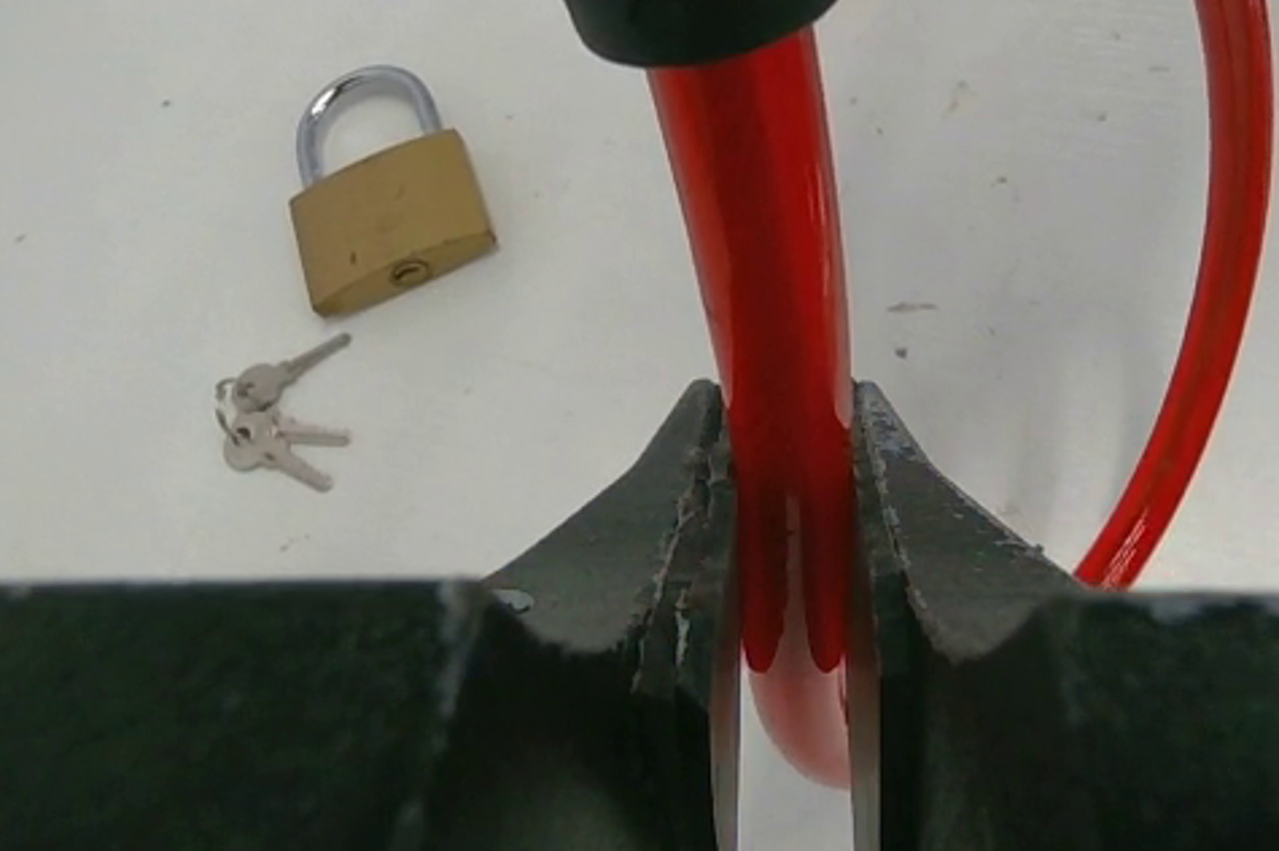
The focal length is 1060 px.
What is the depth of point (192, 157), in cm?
41.7
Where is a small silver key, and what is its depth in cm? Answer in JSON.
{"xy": [254, 391], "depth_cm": 36.3}
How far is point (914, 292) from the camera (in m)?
0.351
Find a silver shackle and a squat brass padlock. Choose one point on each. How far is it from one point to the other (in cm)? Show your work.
Silver shackle: pixel (381, 79), depth: about 41.4 cm
Squat brass padlock: pixel (399, 216), depth: about 37.1 cm
Difference across the image: about 6.2 cm
Depth difference = 41.4 - 37.1 = 4.3 cm
Straight-line distance = sqrt(difference across the image^2 + depth difference^2) = sqrt(6.2^2 + 4.3^2) = 7.5 cm
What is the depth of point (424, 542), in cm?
33.4
